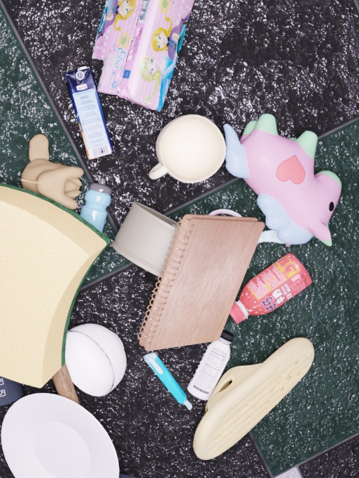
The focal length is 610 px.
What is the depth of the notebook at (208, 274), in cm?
89.7
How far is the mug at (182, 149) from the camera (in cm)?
91.4
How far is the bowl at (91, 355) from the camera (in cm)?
95.0
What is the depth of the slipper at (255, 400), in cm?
98.2
